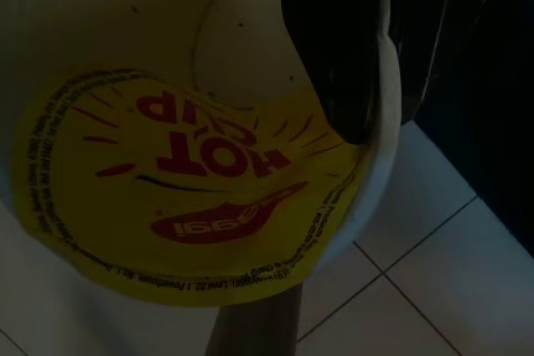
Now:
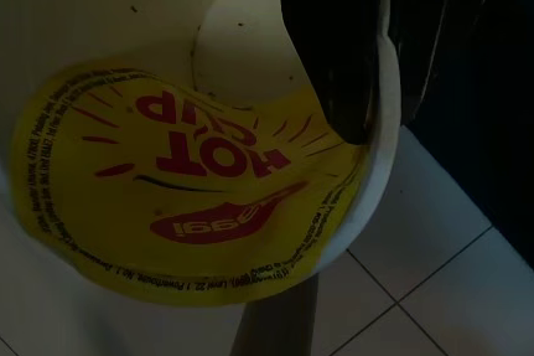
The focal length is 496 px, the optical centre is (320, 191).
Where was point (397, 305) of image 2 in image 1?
[383, 275]
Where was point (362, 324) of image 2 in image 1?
[348, 294]
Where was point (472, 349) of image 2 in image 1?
[456, 317]
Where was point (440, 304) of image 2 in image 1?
[425, 274]
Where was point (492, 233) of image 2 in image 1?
[477, 203]
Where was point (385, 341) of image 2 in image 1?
[371, 311]
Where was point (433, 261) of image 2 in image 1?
[418, 231]
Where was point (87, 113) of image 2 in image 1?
on the gripper
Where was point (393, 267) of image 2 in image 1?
[379, 237]
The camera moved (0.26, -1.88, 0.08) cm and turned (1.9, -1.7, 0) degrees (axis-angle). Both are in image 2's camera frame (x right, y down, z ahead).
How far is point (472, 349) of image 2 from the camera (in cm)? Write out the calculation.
In image 1: (456, 317)
Lens distortion: small
Corrected for the turn = (456, 317) rotated by (-1.9, 1.7, 0) degrees = (473, 336)
Shift in y = 336 - 349 = -13 px
Pixels from centre = 336 - 191 = 145 px
Depth = (focal length · move down - pixels from centre · move ahead) / shift = (496 · (-1.88) - 145 · 0.08) / (-13) = (-932.48 - 11.6) / (-13) = -944.08 / (-13) = 72.6 cm
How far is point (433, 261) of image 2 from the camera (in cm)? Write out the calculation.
In image 1: (418, 231)
Lens distortion: small
Corrected for the turn = (418, 231) rotated by (-1.9, 1.7, 0) degrees = (434, 248)
Shift in y = 248 - 261 = -13 px
Pixels from centre = 248 - 191 = 57 px
Depth = (focal length · move down - pixels from centre · move ahead) / shift = (496 · (-1.88) - 57 · 0.08) / (-13) = (-932.48 - 4.56) / (-13) = -937.04 / (-13) = 72.1 cm
